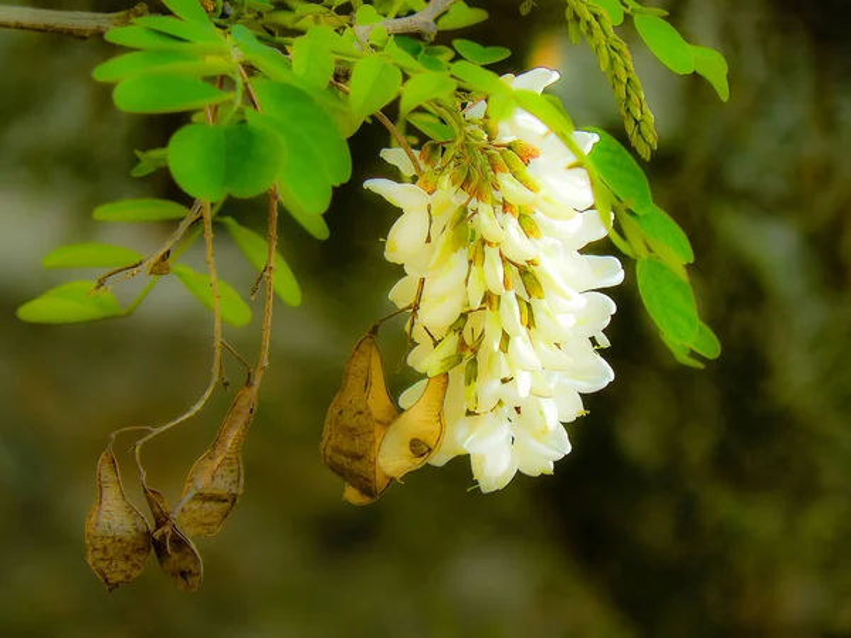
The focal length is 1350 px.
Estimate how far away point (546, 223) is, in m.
0.381
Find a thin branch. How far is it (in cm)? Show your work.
Pixel: (214, 349)
Edges: (143, 485), (209, 204)
Apparent span = sqrt((209 - 143)^2 + (485 - 204)^2) = 289 px
True span ≈ 8.1 cm
Distance from the camera = focal length * true span / apparent span = 1350 * 8.1 / 289 = 37.8 cm
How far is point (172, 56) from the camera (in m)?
0.351
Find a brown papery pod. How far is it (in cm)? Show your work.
Pixel: (359, 424)
Edges: (355, 504), (370, 331)
Apparent span = sqrt((370 - 355)^2 + (504 - 331)^2) = 174 px
True span ≈ 5.2 cm
Distance from the camera = focal length * true span / apparent span = 1350 * 5.2 / 174 = 40.3 cm
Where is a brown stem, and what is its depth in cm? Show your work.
Pixel: (268, 265)
Edges: (240, 67), (257, 384)
Apparent span = sqrt((257 - 240)^2 + (384 - 67)^2) = 317 px
True span ≈ 9.3 cm
Distance from the camera = focal length * true span / apparent span = 1350 * 9.3 / 317 = 39.6 cm
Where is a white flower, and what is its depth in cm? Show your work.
Pixel: (504, 289)
Edges: (504, 77), (512, 477)
Apparent span = sqrt((512 - 504)^2 + (477 - 77)^2) = 400 px
True span ≈ 11.3 cm
Distance from the camera = focal length * true span / apparent span = 1350 * 11.3 / 400 = 38.1 cm
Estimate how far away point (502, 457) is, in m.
0.398
